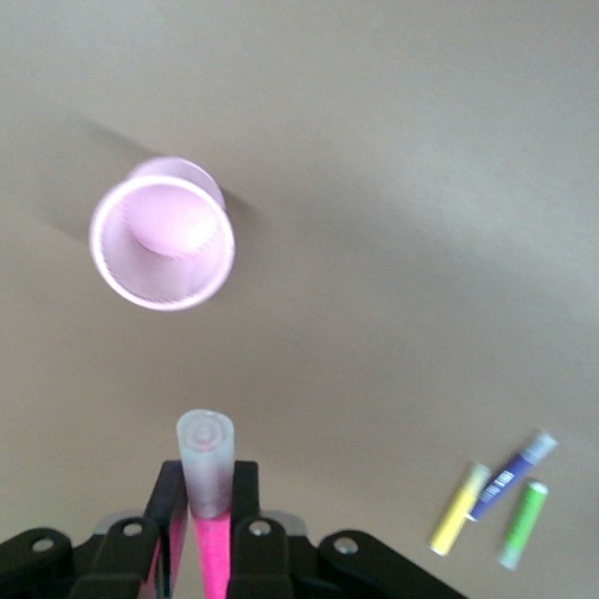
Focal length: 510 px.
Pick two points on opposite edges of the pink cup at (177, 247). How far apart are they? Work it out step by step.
Physical size: about 9.1 cm
Edges: (116, 186), (218, 288)
Size in the image = sqrt((218 - 116)^2 + (288 - 186)^2) = 144 px
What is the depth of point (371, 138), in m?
0.394
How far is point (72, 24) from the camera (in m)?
0.348
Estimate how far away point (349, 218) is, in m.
0.421
